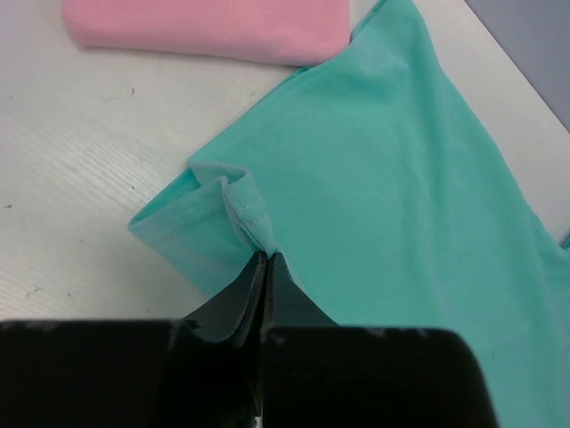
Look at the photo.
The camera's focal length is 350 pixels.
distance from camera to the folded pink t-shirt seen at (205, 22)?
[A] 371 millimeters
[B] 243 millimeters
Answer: [B] 243 millimeters
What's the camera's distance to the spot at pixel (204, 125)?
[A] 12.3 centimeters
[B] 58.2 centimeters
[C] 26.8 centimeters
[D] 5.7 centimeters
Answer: [C] 26.8 centimeters
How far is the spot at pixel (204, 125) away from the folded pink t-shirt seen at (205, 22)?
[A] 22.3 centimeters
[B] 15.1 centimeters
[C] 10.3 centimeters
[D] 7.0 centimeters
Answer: [D] 7.0 centimeters
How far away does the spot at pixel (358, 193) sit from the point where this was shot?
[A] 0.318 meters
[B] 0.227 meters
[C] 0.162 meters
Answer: [A] 0.318 meters
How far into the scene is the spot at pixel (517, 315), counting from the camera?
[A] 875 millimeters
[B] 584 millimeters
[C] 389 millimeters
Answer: [C] 389 millimeters
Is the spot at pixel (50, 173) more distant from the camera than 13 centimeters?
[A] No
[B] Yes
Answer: [B] Yes
